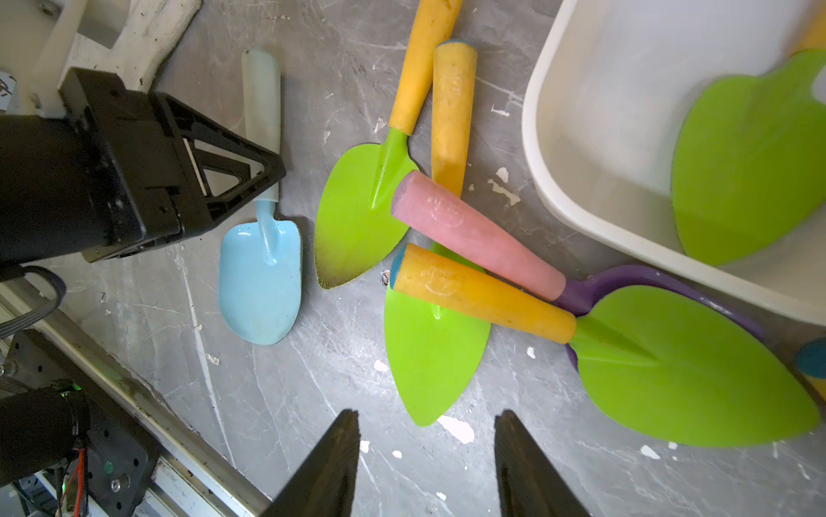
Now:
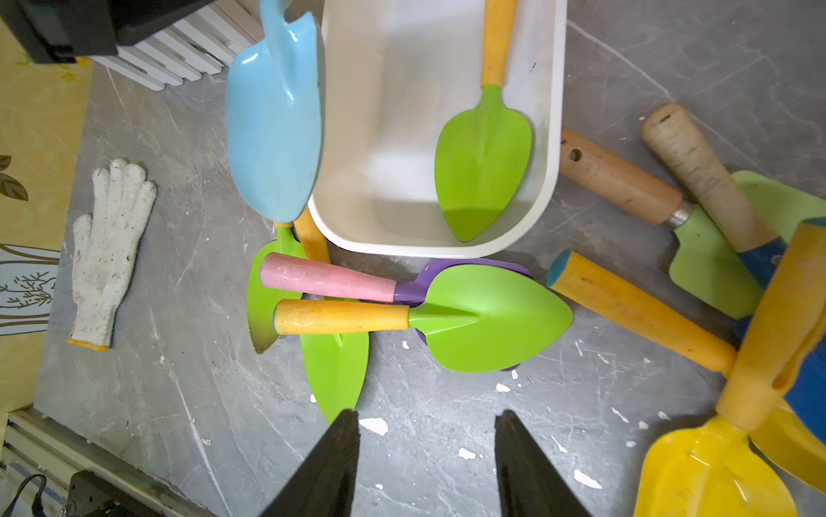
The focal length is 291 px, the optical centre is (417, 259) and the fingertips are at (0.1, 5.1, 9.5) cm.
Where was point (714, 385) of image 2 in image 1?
out of view
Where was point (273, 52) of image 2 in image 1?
out of view
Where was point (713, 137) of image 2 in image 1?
out of view
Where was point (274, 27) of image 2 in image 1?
out of view
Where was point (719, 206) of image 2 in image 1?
out of view
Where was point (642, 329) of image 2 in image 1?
out of view
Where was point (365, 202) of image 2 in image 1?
[562, 143]
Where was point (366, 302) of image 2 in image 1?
[524, 291]
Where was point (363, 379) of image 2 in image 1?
[471, 378]
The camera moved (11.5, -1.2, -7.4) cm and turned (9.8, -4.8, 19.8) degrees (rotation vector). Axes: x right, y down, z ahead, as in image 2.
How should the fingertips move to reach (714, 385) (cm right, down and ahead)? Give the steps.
In image 1: out of view, so can't triangulate
Estimated depth ≈ 17.2 cm
Right of the camera ≈ 17.7 cm
Down from the camera ≈ 7.0 cm
Offset = (right, down, depth) − fingertips = (17.7, 7.0, 17.2) − (0.1, 5.1, 9.5) = (17.6, 1.9, 7.7) cm
Would the fingertips close on that exact spot? no
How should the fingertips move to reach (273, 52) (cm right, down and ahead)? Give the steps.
In image 1: out of view, so can't triangulate
Estimated depth ≈ 13.8 cm
Right of the camera ≈ -6.9 cm
Down from the camera ≈ -9.2 cm
Offset = (right, down, depth) − fingertips = (-6.9, -9.2, 13.8) − (0.1, 5.1, 9.5) = (-7.0, -14.3, 4.3) cm
Would the fingertips close on that exact spot? no
